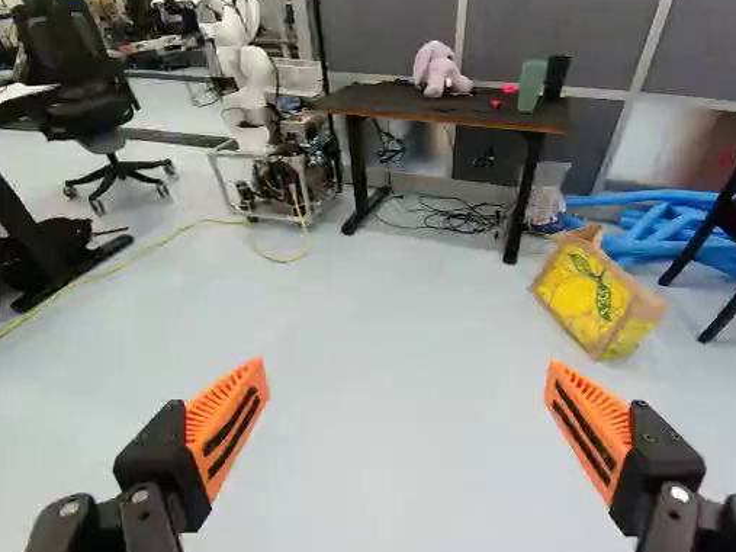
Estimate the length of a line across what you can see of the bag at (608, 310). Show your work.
True span ~ 44.0 cm
Edge pixels: (557, 248), (637, 344)
Span in the image = sqrt((637 - 557)**2 + (344 - 248)**2) = 125 px
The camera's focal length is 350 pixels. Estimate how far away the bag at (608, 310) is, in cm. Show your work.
Depth = focal length * true span / span in the image = 350 * 44.0 / 125 = 123.2 cm
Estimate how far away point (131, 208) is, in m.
2.100
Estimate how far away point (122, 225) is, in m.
1.940
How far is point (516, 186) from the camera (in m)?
2.041
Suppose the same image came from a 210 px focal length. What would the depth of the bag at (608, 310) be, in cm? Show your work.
Depth = focal length * true span / span in the image = 210 * 44.0 / 125 = 73.9 cm
